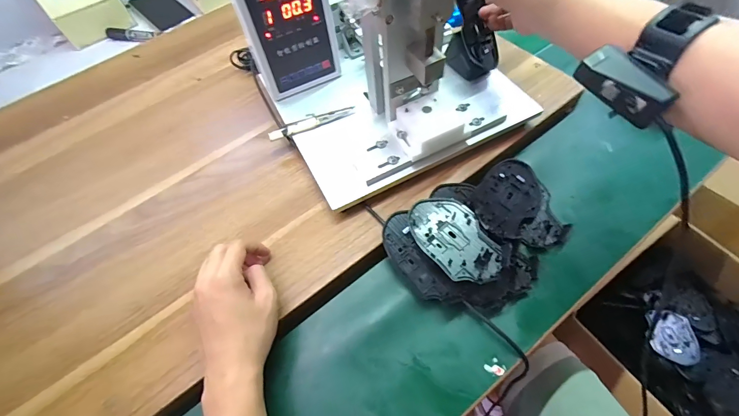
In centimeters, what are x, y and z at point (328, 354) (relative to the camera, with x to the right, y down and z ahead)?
(-4.3, 15.4, 38.3)

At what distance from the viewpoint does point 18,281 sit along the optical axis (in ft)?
1.313

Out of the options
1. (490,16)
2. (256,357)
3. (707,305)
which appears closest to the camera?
(256,357)

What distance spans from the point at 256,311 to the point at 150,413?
0.137 metres

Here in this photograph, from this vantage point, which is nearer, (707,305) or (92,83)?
(92,83)

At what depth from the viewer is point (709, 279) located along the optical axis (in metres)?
0.818

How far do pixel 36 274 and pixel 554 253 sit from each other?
1.932 feet

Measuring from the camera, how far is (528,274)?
40.8 cm

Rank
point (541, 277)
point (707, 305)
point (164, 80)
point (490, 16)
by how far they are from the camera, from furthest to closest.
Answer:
point (707, 305) > point (164, 80) > point (490, 16) > point (541, 277)

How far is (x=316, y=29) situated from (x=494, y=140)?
270 millimetres

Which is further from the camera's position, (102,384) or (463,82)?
(463,82)

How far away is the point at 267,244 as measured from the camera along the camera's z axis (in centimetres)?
42.7

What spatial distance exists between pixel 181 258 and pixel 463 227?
33.4 cm

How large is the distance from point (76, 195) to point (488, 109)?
0.554 meters

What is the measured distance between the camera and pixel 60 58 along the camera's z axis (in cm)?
72.7

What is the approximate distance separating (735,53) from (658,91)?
4.7cm

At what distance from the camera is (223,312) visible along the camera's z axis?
330mm

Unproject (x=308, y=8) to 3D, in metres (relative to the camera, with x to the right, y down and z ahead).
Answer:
(-0.075, -0.245, 0.447)

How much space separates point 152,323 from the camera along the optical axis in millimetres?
387

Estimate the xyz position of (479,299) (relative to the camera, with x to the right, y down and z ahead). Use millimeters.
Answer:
(119, 99, 395)

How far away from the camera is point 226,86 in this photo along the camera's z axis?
60.0 centimetres

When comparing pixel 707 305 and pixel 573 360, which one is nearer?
pixel 573 360

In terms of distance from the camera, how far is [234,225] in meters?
0.447
